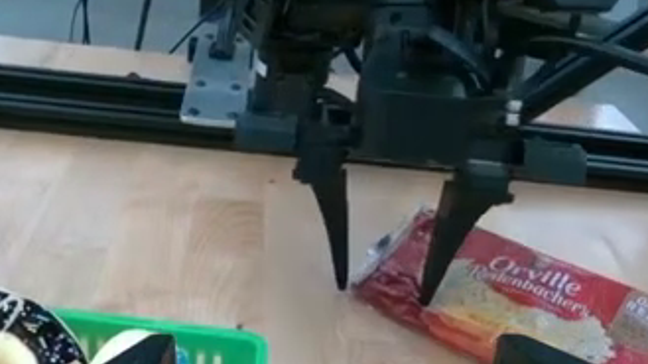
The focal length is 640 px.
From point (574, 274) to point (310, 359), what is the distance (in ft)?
0.59

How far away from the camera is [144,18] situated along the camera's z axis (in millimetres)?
3011

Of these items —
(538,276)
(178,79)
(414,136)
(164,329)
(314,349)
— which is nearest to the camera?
(164,329)

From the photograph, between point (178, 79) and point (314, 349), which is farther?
point (178, 79)

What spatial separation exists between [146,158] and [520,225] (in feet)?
0.91

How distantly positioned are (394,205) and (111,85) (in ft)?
0.81

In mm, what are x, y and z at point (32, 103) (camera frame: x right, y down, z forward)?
(-222, -60, 479)

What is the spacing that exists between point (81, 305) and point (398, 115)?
0.639 feet

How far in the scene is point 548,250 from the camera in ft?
1.48

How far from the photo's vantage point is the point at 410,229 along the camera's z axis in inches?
16.58

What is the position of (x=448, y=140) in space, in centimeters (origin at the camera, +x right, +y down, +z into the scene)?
(5.3, -1.7, 28.2)

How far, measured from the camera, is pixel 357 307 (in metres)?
0.37

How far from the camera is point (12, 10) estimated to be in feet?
9.76

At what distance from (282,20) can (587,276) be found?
0.26 meters

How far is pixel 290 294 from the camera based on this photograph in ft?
1.21

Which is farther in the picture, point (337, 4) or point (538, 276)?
point (337, 4)

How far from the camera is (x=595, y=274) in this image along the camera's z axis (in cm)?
40.4

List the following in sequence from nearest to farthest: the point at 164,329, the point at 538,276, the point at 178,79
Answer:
1. the point at 164,329
2. the point at 538,276
3. the point at 178,79

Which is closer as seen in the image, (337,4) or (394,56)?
(394,56)

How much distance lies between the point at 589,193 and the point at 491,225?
11.6cm

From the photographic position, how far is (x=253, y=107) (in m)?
0.51

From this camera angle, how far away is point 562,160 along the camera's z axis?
1.076 feet

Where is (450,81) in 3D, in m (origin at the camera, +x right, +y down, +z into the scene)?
(0.054, -0.043, 0.288)
